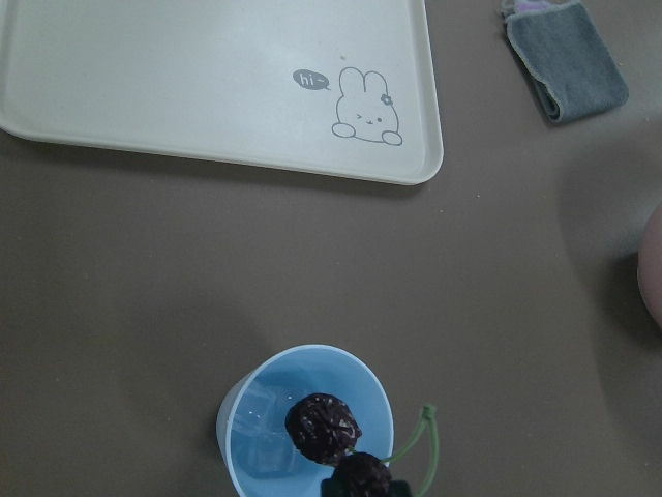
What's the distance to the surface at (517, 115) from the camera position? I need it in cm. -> 43.8 centimeters.
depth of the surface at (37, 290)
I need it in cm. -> 25.2 centimeters.
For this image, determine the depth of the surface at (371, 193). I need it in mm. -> 352 millimeters.
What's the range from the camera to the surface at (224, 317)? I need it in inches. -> 11.3 inches.
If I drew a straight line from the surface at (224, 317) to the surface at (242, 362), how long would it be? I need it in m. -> 0.029 meters.
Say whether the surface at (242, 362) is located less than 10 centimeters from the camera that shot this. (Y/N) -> N.
